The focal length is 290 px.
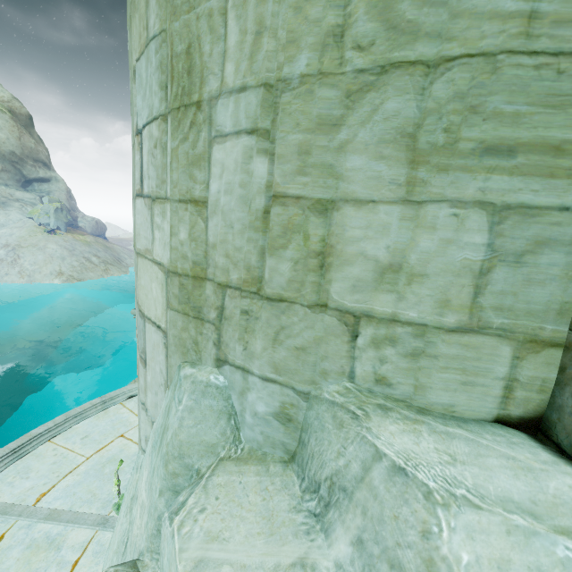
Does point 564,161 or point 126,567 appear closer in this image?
point 564,161

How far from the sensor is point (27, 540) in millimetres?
4719

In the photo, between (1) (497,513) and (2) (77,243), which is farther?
(2) (77,243)

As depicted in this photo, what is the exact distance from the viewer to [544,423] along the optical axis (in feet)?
2.97

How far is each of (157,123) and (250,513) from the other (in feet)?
6.05

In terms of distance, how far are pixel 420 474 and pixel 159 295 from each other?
59.8 inches

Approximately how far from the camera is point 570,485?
2.40 ft

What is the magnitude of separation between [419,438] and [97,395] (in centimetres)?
2092

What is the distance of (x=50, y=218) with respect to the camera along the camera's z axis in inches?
1839

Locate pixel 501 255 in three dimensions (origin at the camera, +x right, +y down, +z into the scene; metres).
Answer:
(0.64, -0.09, 0.85)

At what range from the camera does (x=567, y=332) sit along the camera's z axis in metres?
0.86

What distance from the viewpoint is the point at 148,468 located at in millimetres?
1780

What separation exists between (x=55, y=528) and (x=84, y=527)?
0.47 m

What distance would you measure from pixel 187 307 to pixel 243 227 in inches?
22.5

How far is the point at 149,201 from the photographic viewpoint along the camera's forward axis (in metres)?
1.70

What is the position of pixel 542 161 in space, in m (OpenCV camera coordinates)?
(0.71, -0.35, 0.79)

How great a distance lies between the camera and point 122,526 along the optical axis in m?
2.09

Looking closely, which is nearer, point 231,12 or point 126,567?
point 231,12

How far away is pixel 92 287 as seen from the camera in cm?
4259

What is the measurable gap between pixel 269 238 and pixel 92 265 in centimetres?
5445

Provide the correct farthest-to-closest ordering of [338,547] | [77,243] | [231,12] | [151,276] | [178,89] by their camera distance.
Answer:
1. [77,243]
2. [151,276]
3. [178,89]
4. [231,12]
5. [338,547]

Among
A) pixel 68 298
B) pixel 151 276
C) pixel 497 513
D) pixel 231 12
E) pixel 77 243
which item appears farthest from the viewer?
pixel 77 243

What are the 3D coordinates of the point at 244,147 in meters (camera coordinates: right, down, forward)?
(-0.16, -0.54, 1.12)
